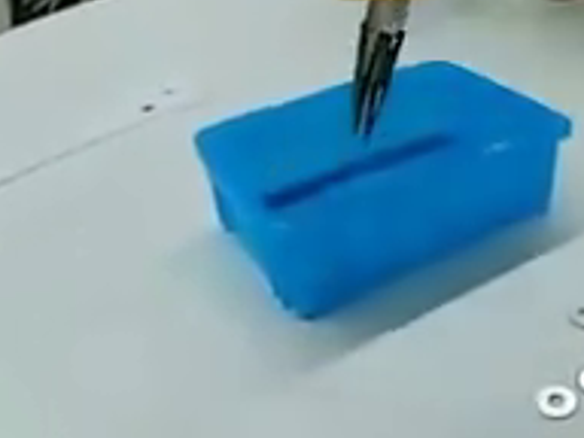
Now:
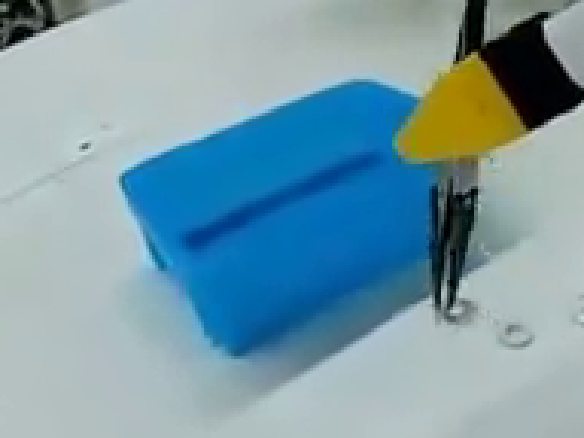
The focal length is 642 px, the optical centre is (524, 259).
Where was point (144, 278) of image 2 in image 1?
[210, 239]
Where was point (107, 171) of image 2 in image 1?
[178, 131]
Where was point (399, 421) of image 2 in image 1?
[470, 395]
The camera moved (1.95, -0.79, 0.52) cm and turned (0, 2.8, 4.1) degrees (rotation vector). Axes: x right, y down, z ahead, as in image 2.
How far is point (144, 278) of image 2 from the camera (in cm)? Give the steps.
Match in image 1: (210, 239)
Lens distortion: too large to triangulate
Depth by eye ≈ 30.5 cm
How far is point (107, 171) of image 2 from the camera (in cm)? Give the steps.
Match in image 1: (178, 131)
Lens distortion: too large to triangulate
Depth by eye ≈ 39.4 cm
